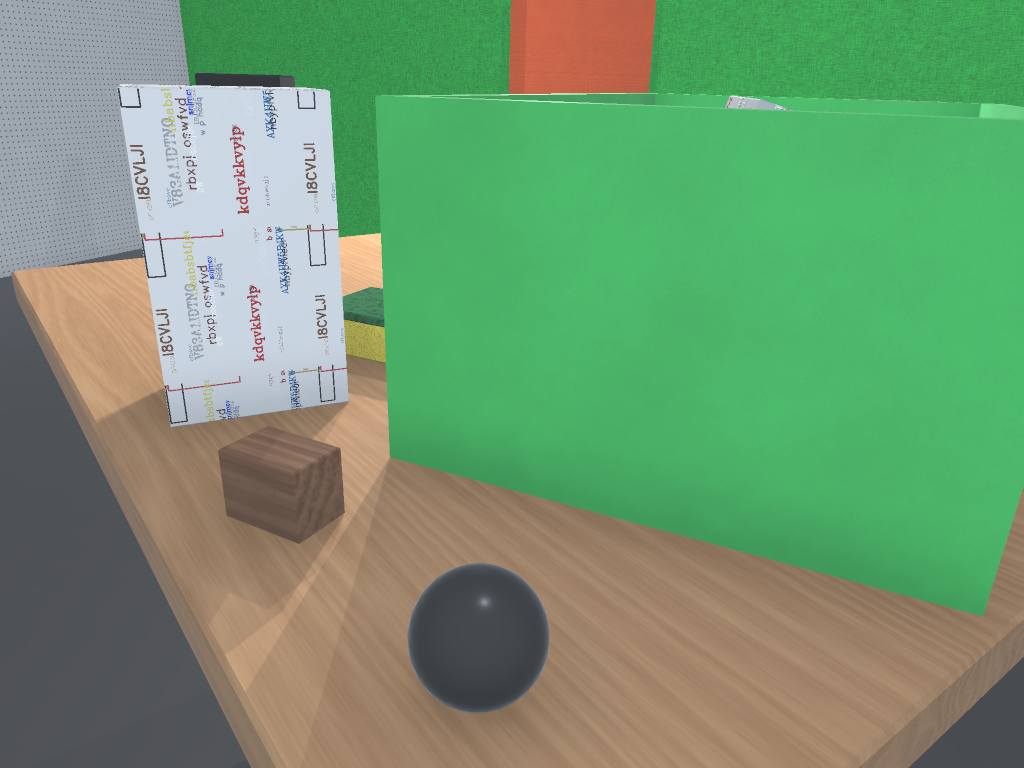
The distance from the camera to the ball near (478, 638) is 20.9 cm.
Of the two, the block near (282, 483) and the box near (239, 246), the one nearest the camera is the block.
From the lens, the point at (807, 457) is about 28.6 cm away.
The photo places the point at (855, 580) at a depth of 29.4 cm.
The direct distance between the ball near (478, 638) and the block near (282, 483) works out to 12.7 cm.
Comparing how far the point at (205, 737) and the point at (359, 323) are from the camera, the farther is the point at (205, 737).
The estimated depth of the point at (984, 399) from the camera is 25.3 cm.
